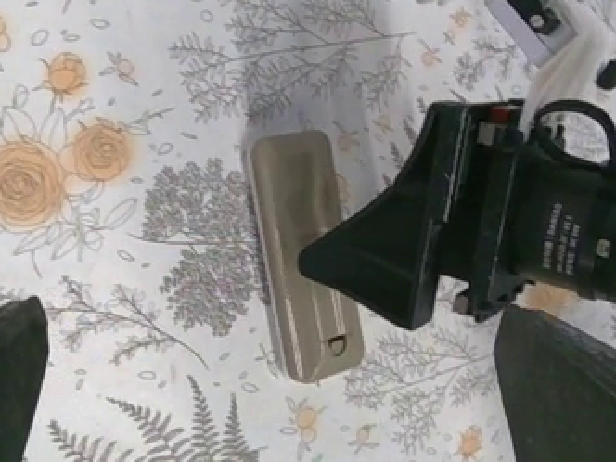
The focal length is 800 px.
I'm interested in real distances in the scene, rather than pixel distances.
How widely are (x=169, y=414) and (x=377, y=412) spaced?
135 mm

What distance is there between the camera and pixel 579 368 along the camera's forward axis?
0.11 m

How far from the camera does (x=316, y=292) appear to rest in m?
0.43

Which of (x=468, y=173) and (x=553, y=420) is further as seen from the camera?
(x=468, y=173)

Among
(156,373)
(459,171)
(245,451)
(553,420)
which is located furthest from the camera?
(245,451)

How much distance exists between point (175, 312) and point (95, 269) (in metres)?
0.05

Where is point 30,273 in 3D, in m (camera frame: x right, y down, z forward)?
(-0.126, 0.019, 0.357)

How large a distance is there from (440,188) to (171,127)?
0.14 meters

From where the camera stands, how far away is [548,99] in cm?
35.6

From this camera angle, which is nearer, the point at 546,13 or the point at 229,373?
the point at 546,13

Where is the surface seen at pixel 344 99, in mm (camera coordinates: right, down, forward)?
(21, -76, 464)

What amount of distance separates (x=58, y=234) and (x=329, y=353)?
15.4cm

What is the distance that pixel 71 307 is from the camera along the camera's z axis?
368mm

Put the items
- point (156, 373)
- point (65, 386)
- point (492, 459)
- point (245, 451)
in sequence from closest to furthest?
point (65, 386)
point (156, 373)
point (245, 451)
point (492, 459)

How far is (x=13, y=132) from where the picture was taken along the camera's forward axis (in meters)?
0.35

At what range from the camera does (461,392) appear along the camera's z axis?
514mm

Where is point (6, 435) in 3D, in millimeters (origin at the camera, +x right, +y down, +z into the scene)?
(-50, 34, 130)

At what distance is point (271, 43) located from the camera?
0.43m

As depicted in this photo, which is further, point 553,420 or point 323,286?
point 323,286

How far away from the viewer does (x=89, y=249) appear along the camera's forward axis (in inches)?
14.69

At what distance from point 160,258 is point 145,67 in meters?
0.10

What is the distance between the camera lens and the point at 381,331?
47.7 centimetres

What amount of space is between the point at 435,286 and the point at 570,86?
10.8 centimetres
